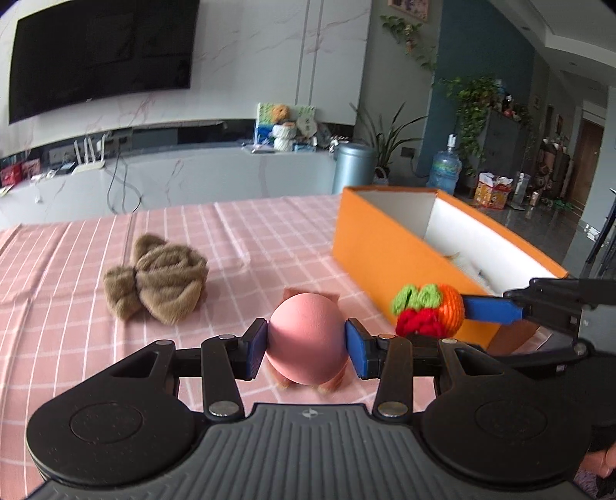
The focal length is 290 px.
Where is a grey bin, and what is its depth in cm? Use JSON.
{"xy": [356, 164], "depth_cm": 158.2}
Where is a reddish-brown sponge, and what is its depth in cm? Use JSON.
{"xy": [307, 346], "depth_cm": 11.7}
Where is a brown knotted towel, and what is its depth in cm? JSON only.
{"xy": [165, 282], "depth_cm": 28.6}
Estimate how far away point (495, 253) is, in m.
0.386
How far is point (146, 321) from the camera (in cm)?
29.3
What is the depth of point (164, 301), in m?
0.273
